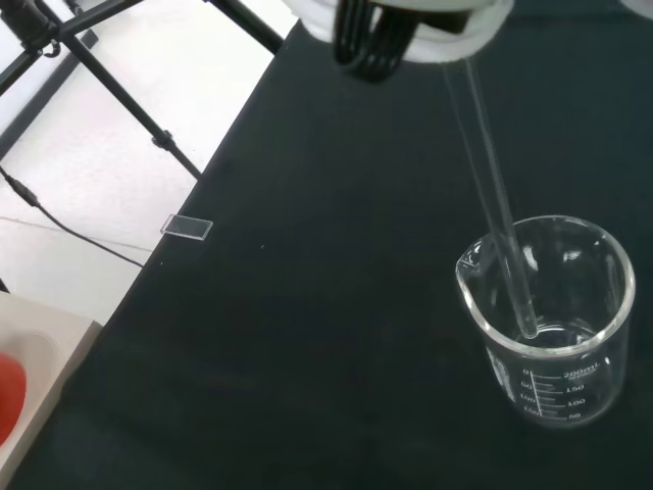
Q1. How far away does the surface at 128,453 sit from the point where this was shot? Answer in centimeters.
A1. 41.1

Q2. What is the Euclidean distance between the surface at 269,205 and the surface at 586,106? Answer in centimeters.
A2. 24.3

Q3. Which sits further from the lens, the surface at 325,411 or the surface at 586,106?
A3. surface at 586,106

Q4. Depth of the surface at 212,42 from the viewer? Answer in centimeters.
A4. 218.0

